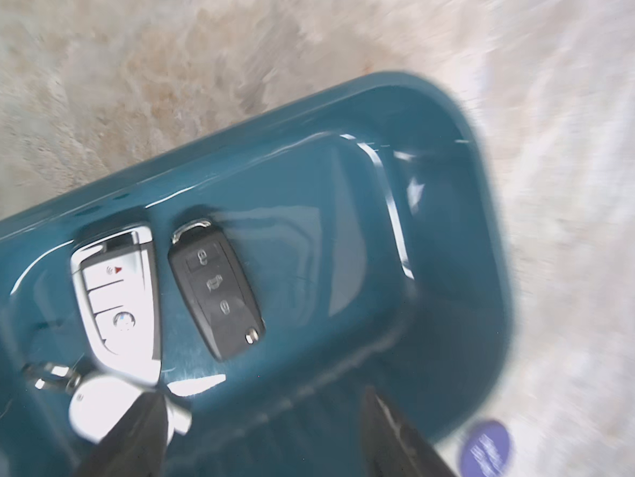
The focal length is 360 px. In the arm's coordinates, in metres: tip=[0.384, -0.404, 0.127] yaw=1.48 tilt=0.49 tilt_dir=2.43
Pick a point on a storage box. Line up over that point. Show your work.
Storage box: pixel (488, 223)
Spot straight below the gripper: (212, 295)
Offset right in the picture: about 0.123 m
Offset up in the picture: about 0.033 m
Picture right, in the arm's axes = (cos(yaw), sin(yaw)) = (cos(1.48), sin(1.48)) = (0.091, 0.996)
Picture up, in the arm's axes = (-sin(yaw), cos(yaw)) = (-0.996, 0.091)
Move = offset right * picture right + offset up * picture up = 0.123 * (0.091, 0.996) + 0.033 * (-0.996, 0.091) = (-0.022, 0.126) m
Goal = tip + move = (0.384, -0.404) + (-0.022, 0.126) = (0.362, -0.278) m
Length of the move = sqrt((-0.022)^2 + 0.126^2) = 0.128 m
Already lined up (within 0.02 m)? 0.128 >= 0.02, so no
